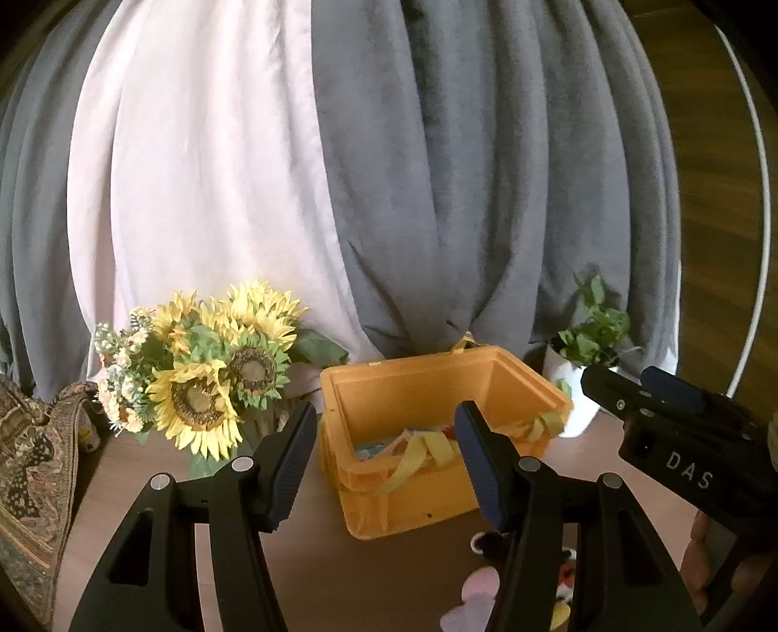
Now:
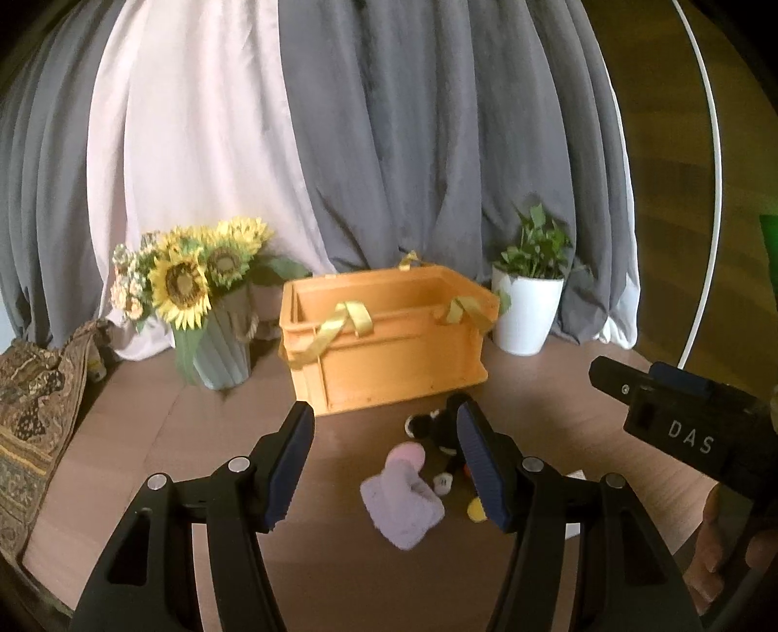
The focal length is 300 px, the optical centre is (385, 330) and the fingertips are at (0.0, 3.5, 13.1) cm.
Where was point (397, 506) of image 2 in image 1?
out of view
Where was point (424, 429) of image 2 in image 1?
[494, 546]
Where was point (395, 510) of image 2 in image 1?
out of view
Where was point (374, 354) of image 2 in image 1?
[442, 476]
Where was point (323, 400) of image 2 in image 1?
[383, 523]
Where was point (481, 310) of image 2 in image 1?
[559, 422]
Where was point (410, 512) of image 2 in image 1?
out of view
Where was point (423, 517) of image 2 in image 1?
out of view
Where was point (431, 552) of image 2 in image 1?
out of view
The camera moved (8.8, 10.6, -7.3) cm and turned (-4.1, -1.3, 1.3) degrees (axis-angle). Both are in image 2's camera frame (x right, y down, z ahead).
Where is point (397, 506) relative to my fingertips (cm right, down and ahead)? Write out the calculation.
In image 1: out of view, so can't triangulate
Estimated depth ≈ 22.0 cm
Right of the camera ≈ 1.0 cm
Down from the camera ≈ 14.7 cm
From the fingertips = (right, down, depth) − fingertips = (1.0, 14.7, 22.0) − (0.0, 3.5, 13.1) = (1.0, 11.2, 8.9) cm
Would closing now pinch that exact spot? no
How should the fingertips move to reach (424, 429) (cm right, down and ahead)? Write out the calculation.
In image 1: (494, 546)
Lens distortion: too large to triangulate
Estimated depth ≈ 33.9 cm
Right of the camera ≈ 4.6 cm
Down from the camera ≈ 11.6 cm
From the fingertips = (right, down, depth) − fingertips = (4.6, 11.6, 33.9) − (0.0, 3.5, 13.1) = (4.6, 8.1, 20.8) cm
Would closing now pinch that exact spot? no
